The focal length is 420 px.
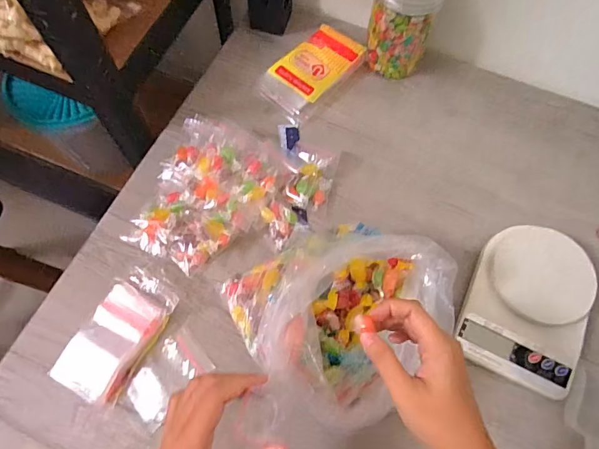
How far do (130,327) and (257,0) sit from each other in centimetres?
48.2

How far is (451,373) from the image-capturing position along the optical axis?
0.285 m

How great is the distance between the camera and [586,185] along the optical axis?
1.845 ft

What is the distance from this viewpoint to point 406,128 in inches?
23.78

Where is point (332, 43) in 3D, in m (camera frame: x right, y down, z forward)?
(0.049, -0.271, 0.630)

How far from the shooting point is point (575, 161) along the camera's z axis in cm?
57.4

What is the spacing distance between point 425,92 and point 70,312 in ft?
1.822

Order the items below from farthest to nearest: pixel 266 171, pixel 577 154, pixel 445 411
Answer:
1. pixel 577 154
2. pixel 266 171
3. pixel 445 411

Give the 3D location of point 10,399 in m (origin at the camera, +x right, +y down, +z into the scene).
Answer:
(-0.314, 0.190, 0.456)

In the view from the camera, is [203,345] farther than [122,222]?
No

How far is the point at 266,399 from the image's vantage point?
1.001 feet

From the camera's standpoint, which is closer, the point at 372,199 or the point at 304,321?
the point at 304,321

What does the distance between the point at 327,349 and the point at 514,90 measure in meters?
0.484

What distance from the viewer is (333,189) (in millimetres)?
552

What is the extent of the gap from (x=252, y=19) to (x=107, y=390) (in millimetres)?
533

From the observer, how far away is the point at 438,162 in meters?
0.586

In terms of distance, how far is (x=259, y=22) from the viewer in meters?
0.634

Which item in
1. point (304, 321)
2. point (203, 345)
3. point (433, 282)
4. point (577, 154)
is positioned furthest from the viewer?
point (577, 154)

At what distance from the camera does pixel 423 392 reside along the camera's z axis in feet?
0.935

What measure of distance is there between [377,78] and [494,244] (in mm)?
295

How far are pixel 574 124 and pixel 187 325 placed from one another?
1.970 feet

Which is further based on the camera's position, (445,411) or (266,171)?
(266,171)

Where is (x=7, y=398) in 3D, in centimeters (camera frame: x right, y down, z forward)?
(-31.7, 18.8, 45.7)
